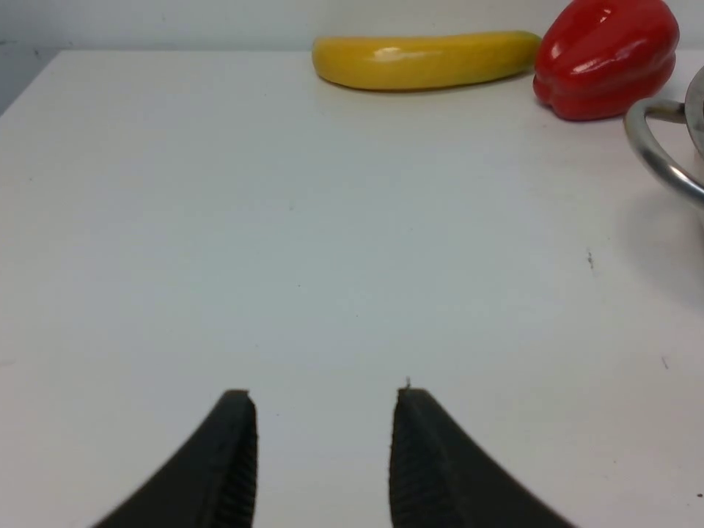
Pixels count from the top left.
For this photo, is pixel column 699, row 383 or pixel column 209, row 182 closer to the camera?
pixel column 699, row 383
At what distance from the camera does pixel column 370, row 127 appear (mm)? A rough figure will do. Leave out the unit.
452
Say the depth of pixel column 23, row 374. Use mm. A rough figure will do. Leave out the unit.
283
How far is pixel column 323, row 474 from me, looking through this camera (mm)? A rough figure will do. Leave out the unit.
253
